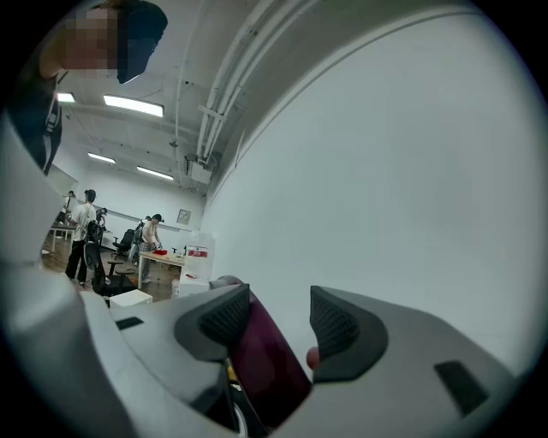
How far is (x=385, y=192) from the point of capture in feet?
0.639

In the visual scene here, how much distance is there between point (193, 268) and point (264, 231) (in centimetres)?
103.7

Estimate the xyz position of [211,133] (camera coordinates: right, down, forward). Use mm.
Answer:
(-952, -1282, 1544)

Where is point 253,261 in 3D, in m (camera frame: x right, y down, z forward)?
(-0.095, 0.167, 0.522)

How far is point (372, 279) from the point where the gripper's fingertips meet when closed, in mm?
193

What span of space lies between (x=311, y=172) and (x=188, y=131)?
3.329 meters

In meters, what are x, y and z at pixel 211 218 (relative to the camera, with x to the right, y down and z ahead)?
(-1.074, -0.045, 2.011)

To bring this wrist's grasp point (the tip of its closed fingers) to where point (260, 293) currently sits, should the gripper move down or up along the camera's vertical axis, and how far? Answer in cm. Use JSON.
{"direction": "down", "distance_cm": 20.9}

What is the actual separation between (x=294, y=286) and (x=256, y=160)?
31.11 inches

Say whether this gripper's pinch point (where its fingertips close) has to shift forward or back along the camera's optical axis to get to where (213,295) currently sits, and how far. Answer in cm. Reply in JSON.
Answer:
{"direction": "back", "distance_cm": 3.5}

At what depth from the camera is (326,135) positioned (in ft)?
1.137

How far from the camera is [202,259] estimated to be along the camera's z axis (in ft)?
3.746

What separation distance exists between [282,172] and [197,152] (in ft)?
7.835

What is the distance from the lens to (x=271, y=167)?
1.980ft

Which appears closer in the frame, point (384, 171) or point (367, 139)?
point (384, 171)

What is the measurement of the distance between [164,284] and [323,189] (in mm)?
3738

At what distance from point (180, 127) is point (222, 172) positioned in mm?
1496

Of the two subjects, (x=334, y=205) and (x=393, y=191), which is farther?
(x=334, y=205)

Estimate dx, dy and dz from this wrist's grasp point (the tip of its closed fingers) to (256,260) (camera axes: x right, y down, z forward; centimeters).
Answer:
(-7.5, 10.6, 40.0)

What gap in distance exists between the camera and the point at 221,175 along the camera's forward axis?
239.1 centimetres

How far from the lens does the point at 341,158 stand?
0.291 metres

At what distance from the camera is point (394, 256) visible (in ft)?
0.536

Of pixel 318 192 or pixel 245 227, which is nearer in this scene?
pixel 318 192

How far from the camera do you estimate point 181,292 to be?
0.928 meters

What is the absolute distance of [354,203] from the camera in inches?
9.65

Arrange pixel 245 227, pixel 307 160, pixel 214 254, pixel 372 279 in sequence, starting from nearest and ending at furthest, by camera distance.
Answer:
pixel 372 279 → pixel 307 160 → pixel 245 227 → pixel 214 254

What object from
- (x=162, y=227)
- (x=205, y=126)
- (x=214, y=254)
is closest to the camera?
(x=214, y=254)
